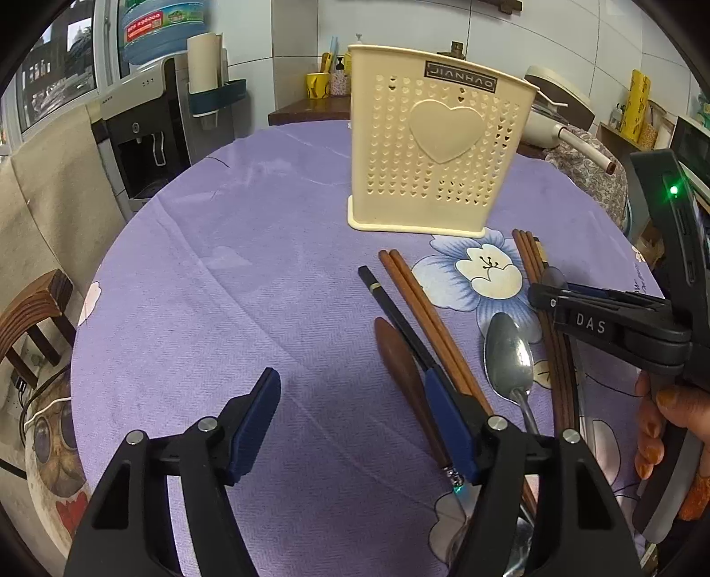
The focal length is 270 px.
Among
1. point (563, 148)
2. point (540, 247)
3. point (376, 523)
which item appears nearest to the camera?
point (376, 523)

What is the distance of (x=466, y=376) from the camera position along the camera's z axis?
0.143 m

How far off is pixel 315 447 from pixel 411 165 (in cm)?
19.7

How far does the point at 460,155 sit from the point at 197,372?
0.235m

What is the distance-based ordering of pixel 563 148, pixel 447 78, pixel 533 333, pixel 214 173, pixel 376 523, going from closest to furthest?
pixel 376 523 < pixel 447 78 < pixel 533 333 < pixel 214 173 < pixel 563 148

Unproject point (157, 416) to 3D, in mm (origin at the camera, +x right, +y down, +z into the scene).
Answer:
(-117, 69, 119)

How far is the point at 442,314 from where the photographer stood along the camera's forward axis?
17.7 cm

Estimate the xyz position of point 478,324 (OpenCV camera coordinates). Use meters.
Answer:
(0.085, 0.017, 0.172)

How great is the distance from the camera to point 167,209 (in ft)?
0.837

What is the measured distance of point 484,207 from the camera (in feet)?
0.692

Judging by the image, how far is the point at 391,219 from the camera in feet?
0.741

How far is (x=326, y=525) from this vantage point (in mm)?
94

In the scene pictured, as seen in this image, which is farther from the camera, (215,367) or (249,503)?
(215,367)

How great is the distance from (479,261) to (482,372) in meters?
0.102

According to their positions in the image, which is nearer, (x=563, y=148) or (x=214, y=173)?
(x=214, y=173)

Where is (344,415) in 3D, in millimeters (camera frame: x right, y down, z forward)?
(-5, 60, 132)

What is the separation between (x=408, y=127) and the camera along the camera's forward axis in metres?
0.159

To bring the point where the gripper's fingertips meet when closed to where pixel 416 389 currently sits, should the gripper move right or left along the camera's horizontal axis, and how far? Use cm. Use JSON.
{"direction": "right", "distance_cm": 3.3}

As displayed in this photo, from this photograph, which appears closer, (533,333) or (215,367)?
(215,367)

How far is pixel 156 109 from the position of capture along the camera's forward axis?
16.16 inches

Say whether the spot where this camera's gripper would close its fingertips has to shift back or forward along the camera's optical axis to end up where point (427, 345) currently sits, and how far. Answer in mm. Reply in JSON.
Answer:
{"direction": "forward", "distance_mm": 31}

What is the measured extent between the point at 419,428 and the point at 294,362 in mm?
78

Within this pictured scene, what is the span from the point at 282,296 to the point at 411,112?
155mm

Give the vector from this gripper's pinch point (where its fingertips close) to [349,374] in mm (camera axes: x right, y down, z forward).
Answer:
(-2, 7, 17)

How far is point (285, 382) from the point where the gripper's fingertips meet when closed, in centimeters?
4.1

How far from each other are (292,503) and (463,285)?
0.594 ft

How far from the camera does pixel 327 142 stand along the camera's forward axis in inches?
14.71
